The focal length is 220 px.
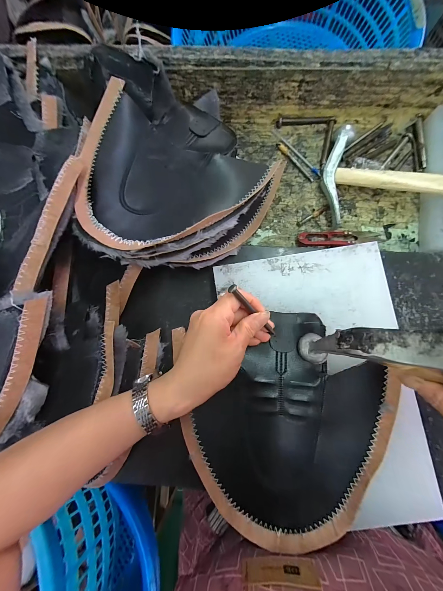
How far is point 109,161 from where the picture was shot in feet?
0.904

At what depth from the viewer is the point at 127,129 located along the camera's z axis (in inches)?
11.10

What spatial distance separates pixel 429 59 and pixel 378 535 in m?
0.528

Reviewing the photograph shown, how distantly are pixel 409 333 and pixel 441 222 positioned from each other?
249 mm

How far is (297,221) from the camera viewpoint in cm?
32.5

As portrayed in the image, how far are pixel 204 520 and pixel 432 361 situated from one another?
1.265 ft

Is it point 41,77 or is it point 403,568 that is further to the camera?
point 41,77

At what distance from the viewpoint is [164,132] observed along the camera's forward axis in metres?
0.280

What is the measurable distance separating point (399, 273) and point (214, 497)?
0.339 meters

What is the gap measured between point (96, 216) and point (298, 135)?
318 millimetres

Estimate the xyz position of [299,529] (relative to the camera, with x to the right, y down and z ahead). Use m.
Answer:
(0.077, 0.232, 0.217)

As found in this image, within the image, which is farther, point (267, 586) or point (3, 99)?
point (3, 99)

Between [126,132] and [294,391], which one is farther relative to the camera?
[126,132]

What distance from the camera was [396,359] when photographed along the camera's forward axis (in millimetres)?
138

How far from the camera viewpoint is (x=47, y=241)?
8.30 inches

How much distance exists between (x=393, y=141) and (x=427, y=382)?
34.6 cm

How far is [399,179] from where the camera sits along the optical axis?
0.947 feet

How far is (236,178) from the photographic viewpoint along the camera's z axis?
0.343 meters

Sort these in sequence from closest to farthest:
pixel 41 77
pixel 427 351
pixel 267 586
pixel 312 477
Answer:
pixel 427 351 < pixel 267 586 < pixel 312 477 < pixel 41 77

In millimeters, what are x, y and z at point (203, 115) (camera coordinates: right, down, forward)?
(-25, -244, 297)

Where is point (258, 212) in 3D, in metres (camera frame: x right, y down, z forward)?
(0.053, -0.119, 0.316)

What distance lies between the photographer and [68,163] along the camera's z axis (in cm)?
24.3

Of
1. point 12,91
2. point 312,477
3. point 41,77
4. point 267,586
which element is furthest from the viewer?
point 41,77
